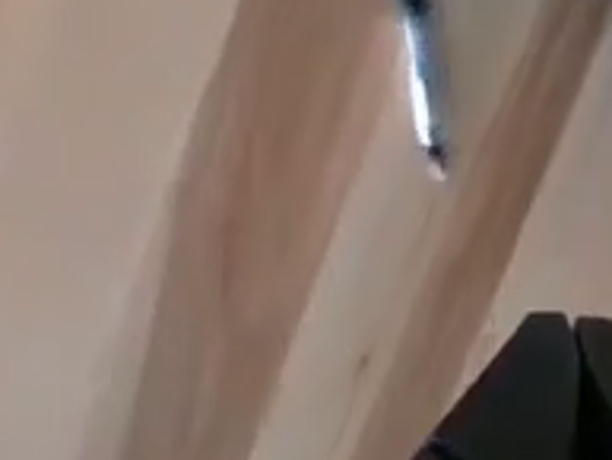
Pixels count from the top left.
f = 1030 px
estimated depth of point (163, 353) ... 0.277 m
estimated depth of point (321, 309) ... 0.269 m
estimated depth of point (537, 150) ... 0.255 m
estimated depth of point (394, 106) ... 0.259 m
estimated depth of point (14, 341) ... 0.283 m
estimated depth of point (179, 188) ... 0.271 m
